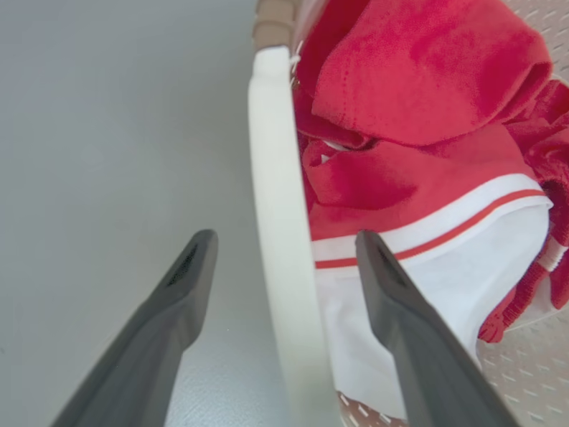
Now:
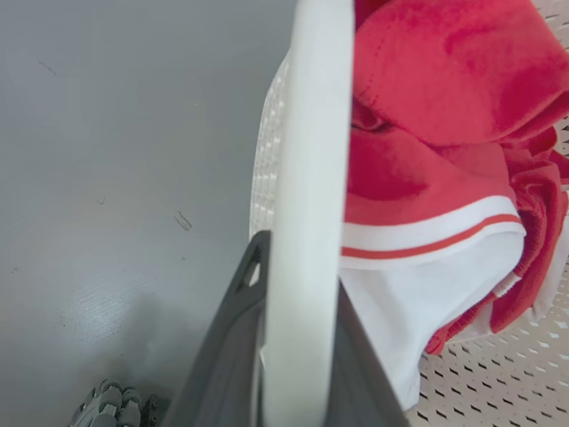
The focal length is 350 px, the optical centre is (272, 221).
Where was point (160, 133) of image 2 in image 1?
[190, 189]
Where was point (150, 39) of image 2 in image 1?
[165, 111]
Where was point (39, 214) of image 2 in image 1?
[104, 282]
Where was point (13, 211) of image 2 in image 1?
[82, 284]
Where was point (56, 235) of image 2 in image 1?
[121, 298]
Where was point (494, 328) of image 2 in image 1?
[557, 304]
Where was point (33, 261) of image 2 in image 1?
[106, 324]
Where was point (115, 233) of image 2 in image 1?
hidden
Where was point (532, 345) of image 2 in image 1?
out of view
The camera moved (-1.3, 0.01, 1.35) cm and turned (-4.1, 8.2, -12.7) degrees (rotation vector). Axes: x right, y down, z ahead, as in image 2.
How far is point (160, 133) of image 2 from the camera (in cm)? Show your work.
Match in image 1: (190, 189)
Lens distortion: small
Corrected for the turn = (190, 189) rotated by (4.1, -8.2, 12.7) degrees = (147, 138)
Parallax in x = 147 − 160 = -13 px
Pixels from centre = 147 − 272 = -125 px
Depth = (focal length × move right − pixels from centre × move ahead) / parallax = (350 × (-1.3) − (-125) × 1.35) / (-13) = (-455 − (-168.75)) / (-13) = -286.25 / (-13) = 22.0 cm
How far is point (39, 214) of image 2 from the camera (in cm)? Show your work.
Match in image 1: (104, 282)
Lens distortion: small
Corrected for the turn = (104, 282) rotated by (4.1, -8.2, 12.7) degrees = (31, 214)
Parallax in x = 31 − 39 = -8 px, too small to triangulate
Depth ≈ 20.4 cm
